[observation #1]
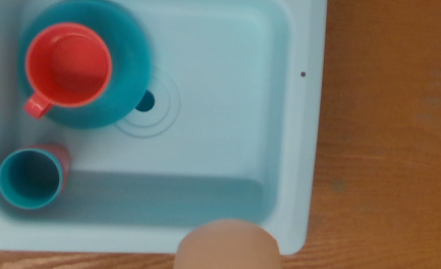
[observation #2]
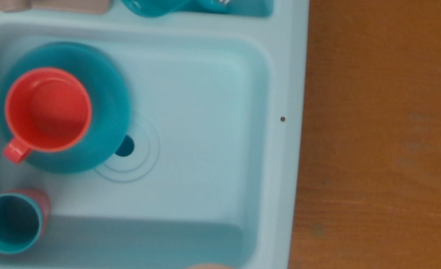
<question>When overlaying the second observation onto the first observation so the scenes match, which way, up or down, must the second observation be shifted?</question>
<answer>Up</answer>
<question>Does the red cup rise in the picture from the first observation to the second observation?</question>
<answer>No</answer>
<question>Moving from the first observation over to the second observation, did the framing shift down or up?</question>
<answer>Up</answer>
